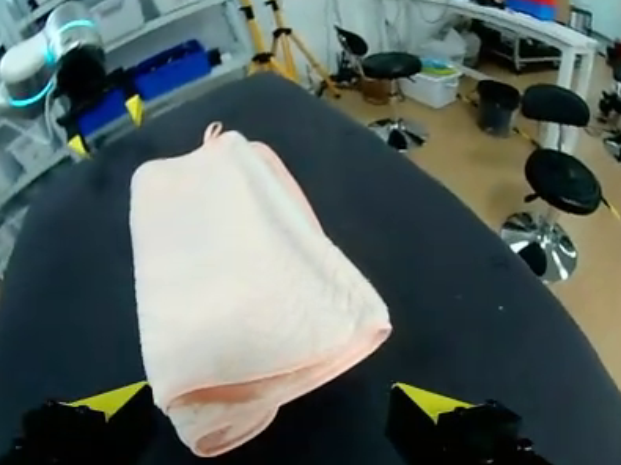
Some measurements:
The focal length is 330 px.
Nearer to camera: the surface at (231, 167), or the surface at (485, 371)? -> the surface at (485, 371)
Let me know the depth of the surface at (257, 52). In metres, please. -> ~1.654 m
camera to the surface at (466, 175) distance pls
In metres, please. -> ~1.442 m
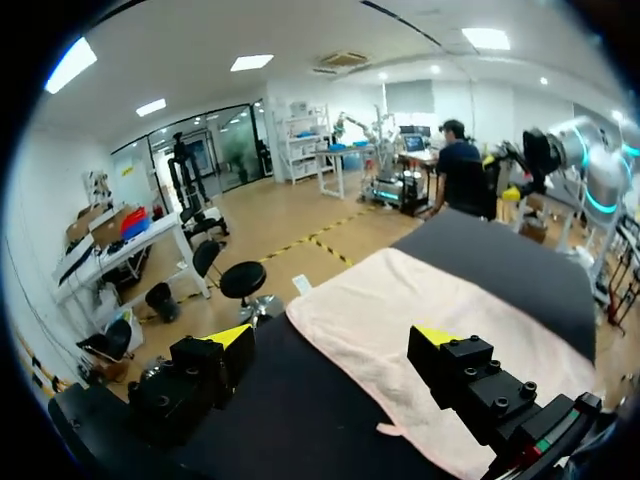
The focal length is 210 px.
Nearer to camera: the surface at (353, 268), or the surface at (276, 219)? -> the surface at (353, 268)
Let me know the depth of the surface at (238, 242). In metres, please. -> ~2.295 m
camera to the surface at (210, 276) distance pls
In metres, please. -> ~1.787 m
